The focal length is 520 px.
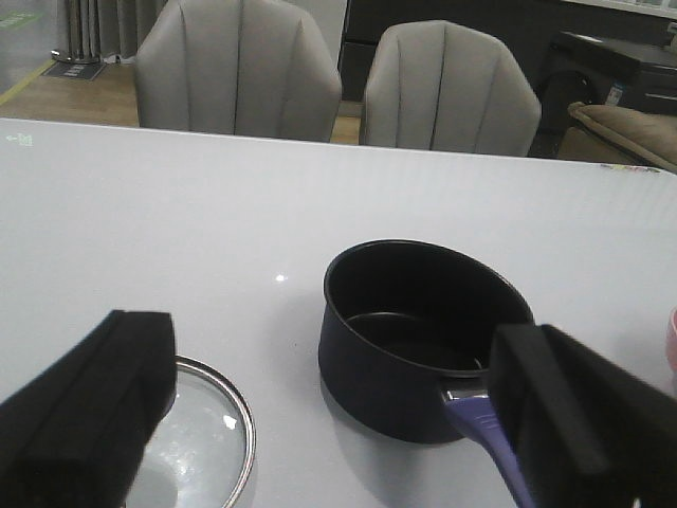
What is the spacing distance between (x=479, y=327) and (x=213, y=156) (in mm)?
508

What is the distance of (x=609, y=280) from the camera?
658 millimetres

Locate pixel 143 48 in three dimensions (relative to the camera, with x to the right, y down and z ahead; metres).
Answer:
(-0.433, -0.403, 1.154)

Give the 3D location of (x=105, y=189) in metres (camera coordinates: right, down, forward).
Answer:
(-0.297, -0.052, 0.663)

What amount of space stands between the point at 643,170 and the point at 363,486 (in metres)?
0.977

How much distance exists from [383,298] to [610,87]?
1.816 meters

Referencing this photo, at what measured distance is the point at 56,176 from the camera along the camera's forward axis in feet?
2.209

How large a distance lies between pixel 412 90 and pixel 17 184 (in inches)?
38.05

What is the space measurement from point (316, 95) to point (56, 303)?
90.5 cm

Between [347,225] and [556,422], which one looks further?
[347,225]

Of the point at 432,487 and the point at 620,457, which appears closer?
the point at 620,457

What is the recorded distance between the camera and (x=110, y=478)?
0.242 feet

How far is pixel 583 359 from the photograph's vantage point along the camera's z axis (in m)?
0.085

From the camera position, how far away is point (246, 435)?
0.378 metres

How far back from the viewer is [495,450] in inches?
11.40

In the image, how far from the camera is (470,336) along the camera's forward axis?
0.475 metres

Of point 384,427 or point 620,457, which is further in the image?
point 384,427

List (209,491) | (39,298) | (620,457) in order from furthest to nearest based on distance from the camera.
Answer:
(39,298)
(209,491)
(620,457)

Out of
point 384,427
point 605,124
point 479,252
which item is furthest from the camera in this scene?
point 605,124

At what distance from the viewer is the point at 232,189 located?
0.716m

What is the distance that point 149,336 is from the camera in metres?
0.091

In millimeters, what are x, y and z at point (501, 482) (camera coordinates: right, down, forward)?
(117, 181, 377)

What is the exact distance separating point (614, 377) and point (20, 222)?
631 millimetres
